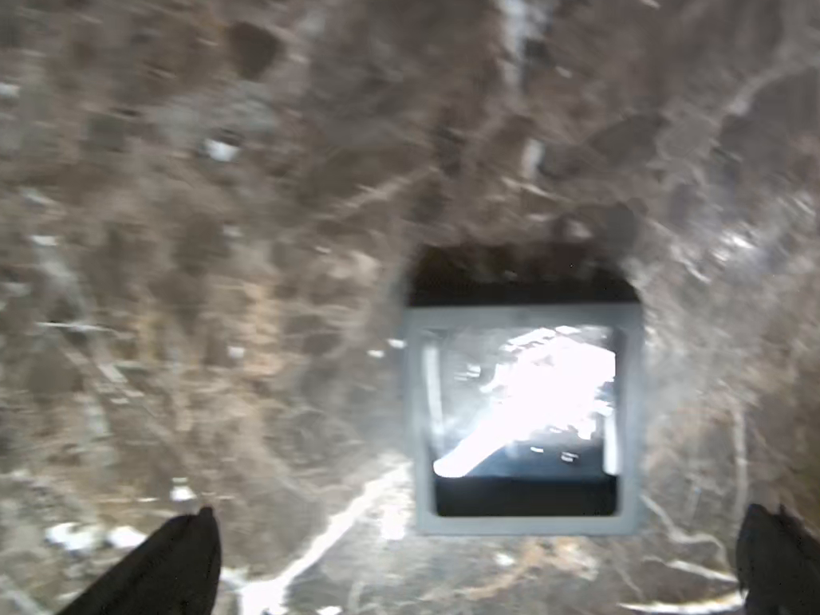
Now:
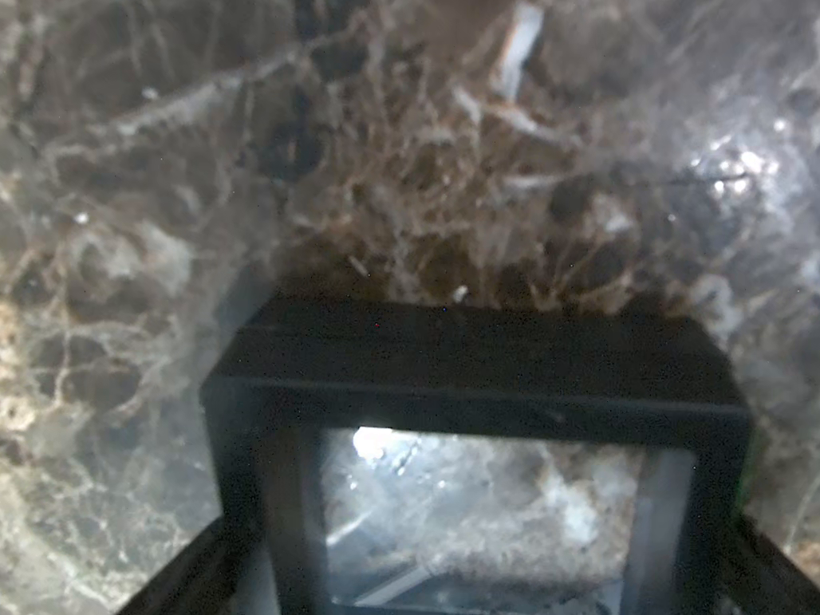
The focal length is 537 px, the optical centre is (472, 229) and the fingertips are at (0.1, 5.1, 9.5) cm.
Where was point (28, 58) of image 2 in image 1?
[309, 176]
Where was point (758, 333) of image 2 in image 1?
[658, 286]
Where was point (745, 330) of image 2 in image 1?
[651, 285]
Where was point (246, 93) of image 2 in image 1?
[410, 185]
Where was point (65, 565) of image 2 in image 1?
[279, 466]
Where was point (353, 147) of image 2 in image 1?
[459, 206]
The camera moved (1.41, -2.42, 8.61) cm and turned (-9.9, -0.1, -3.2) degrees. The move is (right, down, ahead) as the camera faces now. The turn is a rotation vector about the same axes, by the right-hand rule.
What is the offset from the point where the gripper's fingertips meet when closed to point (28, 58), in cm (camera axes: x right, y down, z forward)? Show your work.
Match in image 1: (309, 176)
Lens distortion: small
Corrected for the turn = (309, 176) rotated by (9.9, 0.1, 3.2) degrees = (310, 70)
Disparity in x = 310 - 28 = 282 px
Pixels from centre = 310 - 472 = -162 px
Depth = (focal length * move right - pixels from centre * move ahead) / disparity = (537 * 1.41 - (-162) * 8.61) / 282 = (757.17 - (-1394.82)) / 282 = 2151.99 / 282 = 7.6 cm
Right of the camera = (x - centre x) * depth / focal length = (28 - 472) * 7.6 / 537 = -6.3 cm
Down from the camera = (y - centre y) * depth / focal length = (58 - 229) * 7.6 / 537 = -2.4 cm
From the fingertips = (right, down, depth) - fingertips = (-6.3, -2.4, 7.6) - (0.1, 5.1, 9.5) = (-6.4, -7.5, -1.9) cm
Between the fingers? no
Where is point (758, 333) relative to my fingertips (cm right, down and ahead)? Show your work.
Match in image 1: (658, 286)
Lens distortion: small
Corrected for the turn = (658, 286) rotated by (9.9, 0.1, 3.2) degrees = (657, 203)
Disparity in y = 203 - 333 = -130 px
Pixels from centre = 203 - 229 = -26 px
Depth = (focal length * move down - pixels from centre * move ahead) / disparity = (537 * (-2.42) - (-26) * 8.61) / (-130) = (-1299.54 - (-223.86)) / (-130) = -1075.68 / (-130) = 8.3 cm
Right of the camera = (x - centre x) * depth / focal length = (758 - 472) * 8.3 / 537 = 4.4 cm
Down from the camera = (y - centre y) * depth / focal length = (333 - 229) * 8.3 / 537 = 1.6 cm
From the fingertips = (right, down, depth) - fingertips = (4.4, 1.6, 8.3) - (0.1, 5.1, 9.5) = (4.3, -3.5, -1.2) cm
Between the fingers? no
